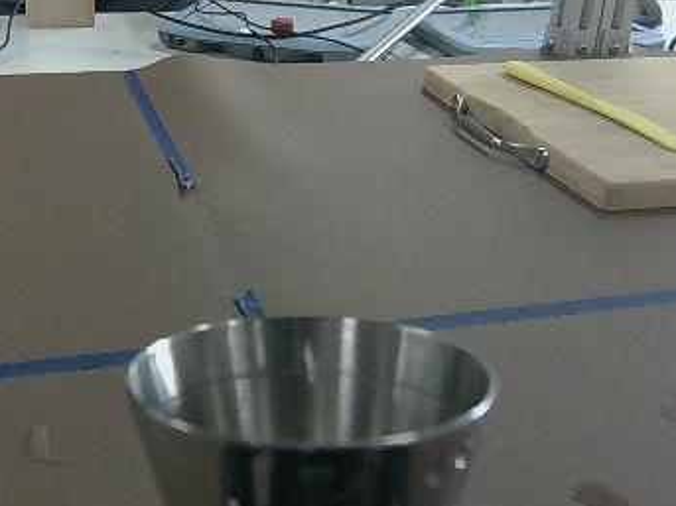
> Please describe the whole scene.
A work surface is covered in brown paper marked with strips of blue tape, and an open metal container is in the foreground. At the upper right is a wooden board with a metal handle and a long yellow object lying on it. Behind the table edge are black cables, a small red item and some metal equipment.
> Out of the point @ (314, 493) and the surface at (97, 481), which is closer in?
point @ (314, 493)
> Estimate the true distance between the surface at (641, 418) and the point @ (314, 493). (Unit: cm) Just the number.
21.8
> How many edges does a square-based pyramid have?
A square-based pyramid has eight edges.
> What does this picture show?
A shiny metal container stands on a table covered in brown paper with blue tape, with a wooden board and a long yellow item on it further back.
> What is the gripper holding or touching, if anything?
No gripper fingers are visible, so it's unclear.
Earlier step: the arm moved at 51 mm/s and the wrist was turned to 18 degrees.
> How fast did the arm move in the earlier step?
The arm moved at 51 mm/s.
> Estimate how far the surface at (452, 188) lies from the surface at (56, 325) in the physical scene. (Unit: cm) Just the number.
24.9
